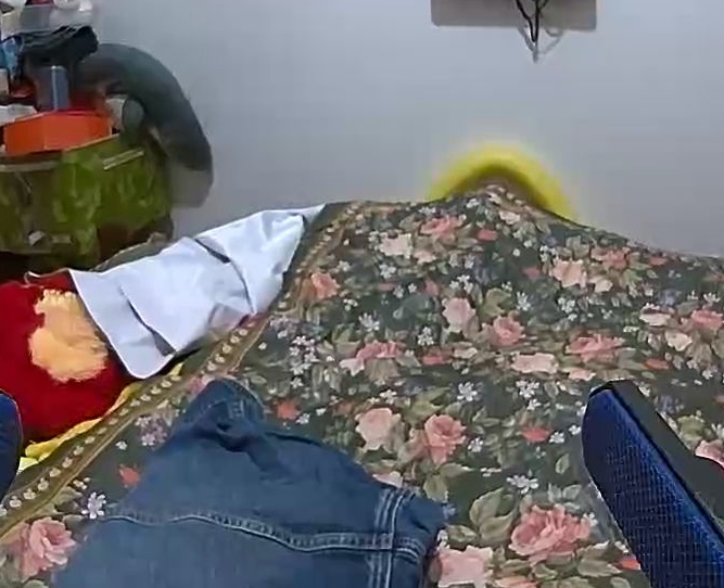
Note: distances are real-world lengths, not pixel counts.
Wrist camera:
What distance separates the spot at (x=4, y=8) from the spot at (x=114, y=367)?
Going straight from the spot at (x=4, y=8) to the spot at (x=114, y=367) covers 155.7 cm.
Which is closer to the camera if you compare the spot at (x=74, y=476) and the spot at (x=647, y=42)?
The spot at (x=74, y=476) and the spot at (x=647, y=42) differ in depth, and the closer of them is the spot at (x=74, y=476).
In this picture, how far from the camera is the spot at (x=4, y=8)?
The distance between the lens and the spot at (x=4, y=8) is 171.6 cm.
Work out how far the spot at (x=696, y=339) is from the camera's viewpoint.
The z-distance from the camera to the spot at (x=696, y=339) is 71.8 cm.
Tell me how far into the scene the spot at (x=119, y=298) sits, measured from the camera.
The distance from the camera to the spot at (x=119, y=298) comes out to 86.3 cm.
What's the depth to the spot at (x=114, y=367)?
The image puts the spot at (x=114, y=367) at a depth of 79.1 cm.
